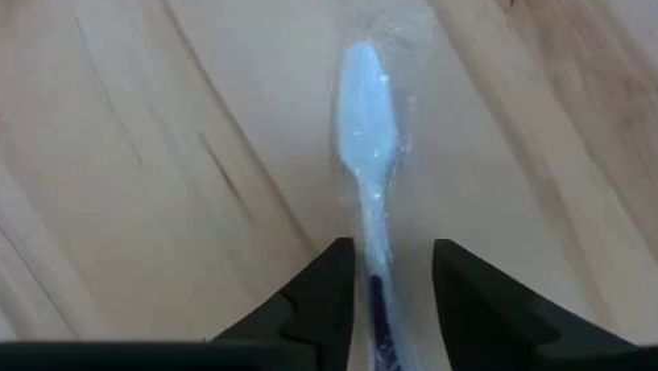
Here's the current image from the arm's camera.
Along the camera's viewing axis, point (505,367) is 65 mm out.
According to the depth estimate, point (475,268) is 85 mm from the camera.
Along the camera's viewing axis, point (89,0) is 111 mm out.
